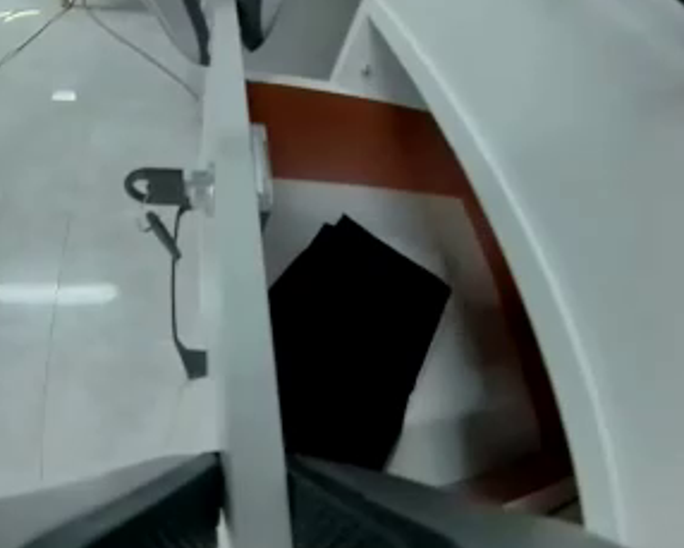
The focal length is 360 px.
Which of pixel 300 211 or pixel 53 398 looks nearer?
pixel 300 211

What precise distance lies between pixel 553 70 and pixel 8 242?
0.68 m

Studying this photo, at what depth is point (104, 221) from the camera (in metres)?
0.52

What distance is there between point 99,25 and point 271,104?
3.053ft

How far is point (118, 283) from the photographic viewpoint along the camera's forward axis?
1.596ft

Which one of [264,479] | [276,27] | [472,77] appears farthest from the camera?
[276,27]

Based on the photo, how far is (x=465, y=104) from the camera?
14.9cm

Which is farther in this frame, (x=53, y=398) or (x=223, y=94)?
(x=53, y=398)

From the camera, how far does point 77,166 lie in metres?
0.53

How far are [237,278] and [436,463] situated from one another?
0.20 m

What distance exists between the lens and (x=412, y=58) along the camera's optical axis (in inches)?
6.96

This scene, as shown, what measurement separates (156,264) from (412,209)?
410 mm

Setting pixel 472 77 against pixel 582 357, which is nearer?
pixel 582 357

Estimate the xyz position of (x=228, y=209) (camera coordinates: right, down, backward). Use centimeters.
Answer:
(-3.6, -2.1, -11.1)

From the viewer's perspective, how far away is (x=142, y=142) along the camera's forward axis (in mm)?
614

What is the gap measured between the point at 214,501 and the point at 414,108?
0.29 meters

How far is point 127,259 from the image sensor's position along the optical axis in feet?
1.67

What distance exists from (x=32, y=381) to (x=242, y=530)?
0.51m

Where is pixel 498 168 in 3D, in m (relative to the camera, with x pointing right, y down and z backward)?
(0.061, -0.040, -0.135)

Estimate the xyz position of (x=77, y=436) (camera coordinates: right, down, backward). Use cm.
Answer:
(-34.7, 22.6, -37.6)

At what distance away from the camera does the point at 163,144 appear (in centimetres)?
63.6

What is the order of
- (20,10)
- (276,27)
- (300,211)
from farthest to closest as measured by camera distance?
(20,10) > (276,27) > (300,211)

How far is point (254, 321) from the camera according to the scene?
0.10 m
